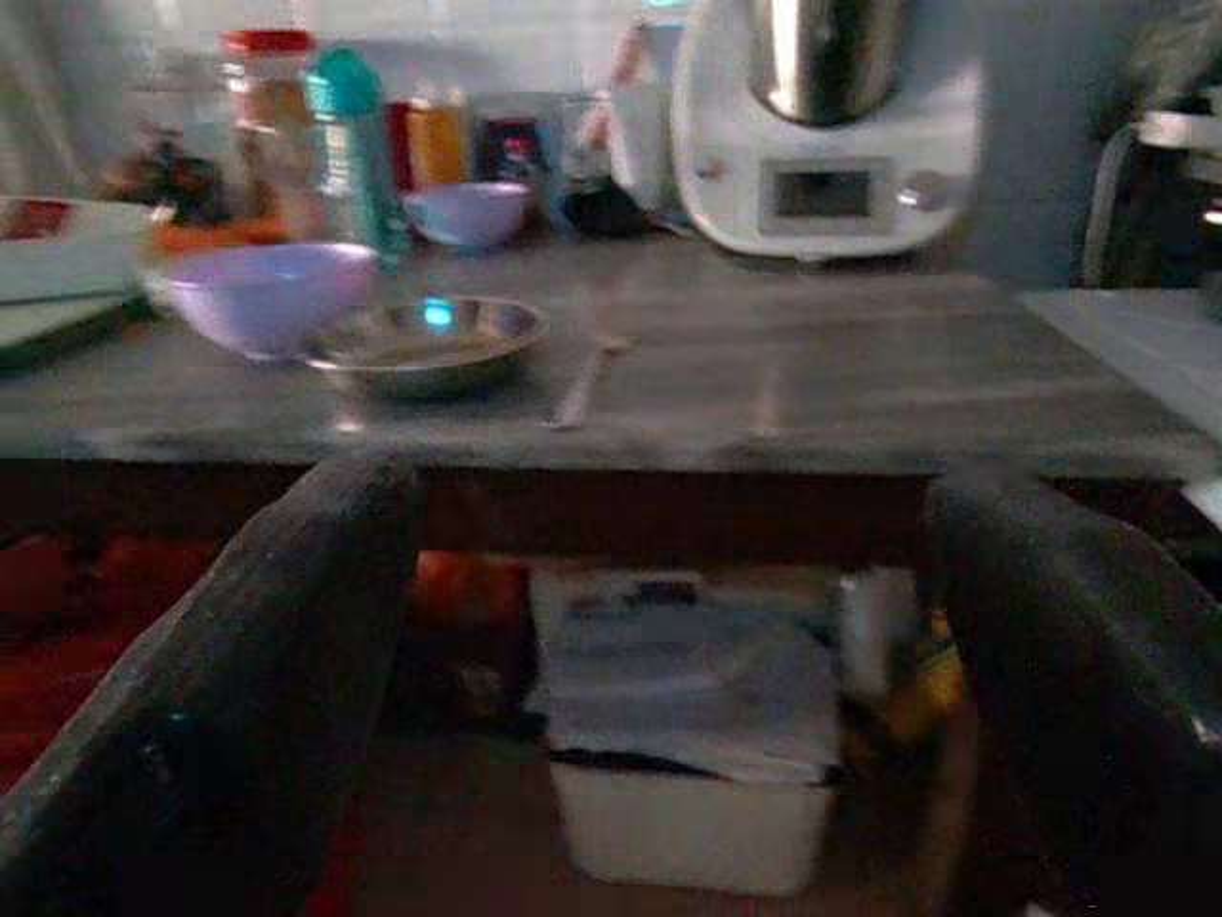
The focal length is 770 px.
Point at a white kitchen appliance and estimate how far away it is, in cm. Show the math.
Location: (808, 161)
Edges: (673, 130), (982, 130)
Span in pixels = 982 - 673 = 309 px
Actual span: about 28.8 cm
Depth = focal length * actual span / span in pixels = 770 * 28.8 / 309 = 71.8 cm
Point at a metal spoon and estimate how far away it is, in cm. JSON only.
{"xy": [569, 411], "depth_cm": 41.4}
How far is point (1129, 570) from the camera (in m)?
0.07
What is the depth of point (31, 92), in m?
1.00
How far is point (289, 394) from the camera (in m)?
0.46
